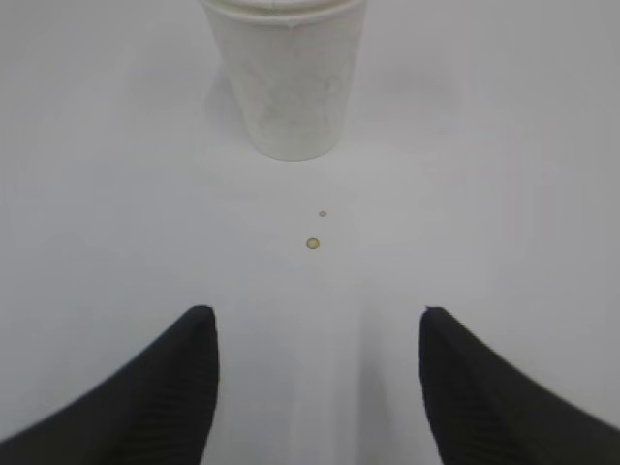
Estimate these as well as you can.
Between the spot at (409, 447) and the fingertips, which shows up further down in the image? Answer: In the image, the spot at (409, 447) appears further down.
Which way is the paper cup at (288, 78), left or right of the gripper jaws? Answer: For the paper cup at (288, 78), it's left.
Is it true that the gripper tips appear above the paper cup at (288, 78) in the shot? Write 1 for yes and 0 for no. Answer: 0.
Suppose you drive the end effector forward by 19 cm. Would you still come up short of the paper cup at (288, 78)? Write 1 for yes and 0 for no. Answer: 0
